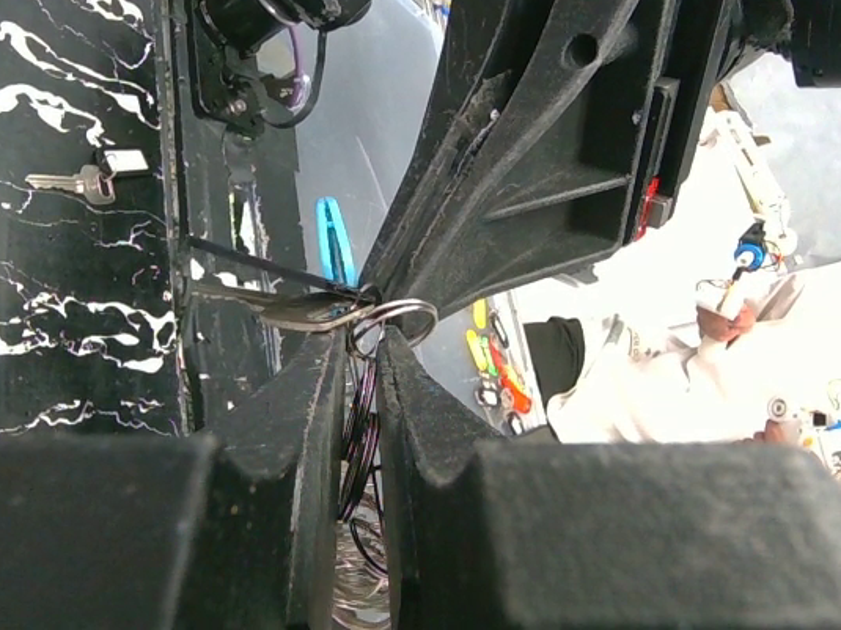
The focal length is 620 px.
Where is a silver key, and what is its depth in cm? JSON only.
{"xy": [90, 183], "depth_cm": 36.7}
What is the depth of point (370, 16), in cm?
78.7
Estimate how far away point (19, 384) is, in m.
0.298
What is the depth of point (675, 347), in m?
1.098
